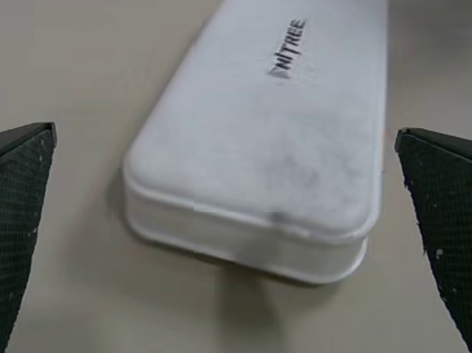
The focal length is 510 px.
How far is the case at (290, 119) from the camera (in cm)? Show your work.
Physical span: about 8.2 cm
Endpoints: (167, 86), (382, 144)
Apparent span = sqrt((382 - 167)^2 + (144 - 86)^2) = 223 px
Depth = focal length * physical span / apparent span = 510 * 8.2 / 223 = 18.8 cm
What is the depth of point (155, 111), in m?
0.190
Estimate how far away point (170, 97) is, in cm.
19.6
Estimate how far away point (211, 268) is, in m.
0.170
